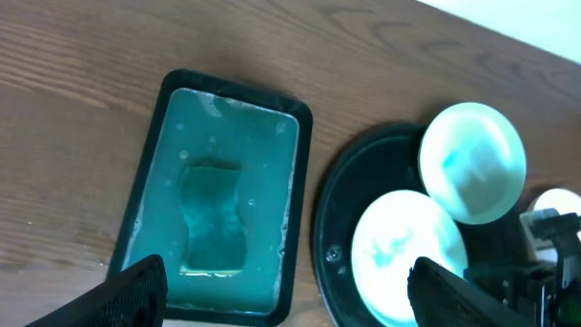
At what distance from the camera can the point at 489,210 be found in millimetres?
493

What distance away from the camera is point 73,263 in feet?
1.044

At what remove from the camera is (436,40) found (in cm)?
58.4

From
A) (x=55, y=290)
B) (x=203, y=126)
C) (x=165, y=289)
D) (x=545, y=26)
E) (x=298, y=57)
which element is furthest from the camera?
(x=545, y=26)

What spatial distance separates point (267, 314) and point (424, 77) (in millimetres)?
462

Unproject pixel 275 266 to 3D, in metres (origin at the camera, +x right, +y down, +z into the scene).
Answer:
(-0.019, 0.125, 0.376)

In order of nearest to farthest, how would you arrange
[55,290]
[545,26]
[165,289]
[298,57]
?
[165,289] → [55,290] → [298,57] → [545,26]

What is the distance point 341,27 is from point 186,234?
1.337ft

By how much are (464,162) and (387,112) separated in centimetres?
15.2

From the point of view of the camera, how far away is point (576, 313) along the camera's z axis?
11.73 inches

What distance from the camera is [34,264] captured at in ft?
1.010

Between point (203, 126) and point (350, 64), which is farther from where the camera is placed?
point (350, 64)

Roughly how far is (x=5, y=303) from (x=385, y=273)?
42.2 cm

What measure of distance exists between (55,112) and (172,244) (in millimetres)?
204

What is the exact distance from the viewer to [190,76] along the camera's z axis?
1.287 ft

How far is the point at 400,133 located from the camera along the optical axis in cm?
48.2

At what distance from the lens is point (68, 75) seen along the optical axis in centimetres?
36.9

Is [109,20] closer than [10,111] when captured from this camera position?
No

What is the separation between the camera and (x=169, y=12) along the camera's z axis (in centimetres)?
43.3

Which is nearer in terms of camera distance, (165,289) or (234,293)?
(165,289)

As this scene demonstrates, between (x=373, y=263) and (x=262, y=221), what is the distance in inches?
6.37

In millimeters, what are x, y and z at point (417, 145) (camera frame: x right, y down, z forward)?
(202, -29, 493)

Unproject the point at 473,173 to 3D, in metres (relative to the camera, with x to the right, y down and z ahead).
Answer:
(0.303, 0.016, 0.511)
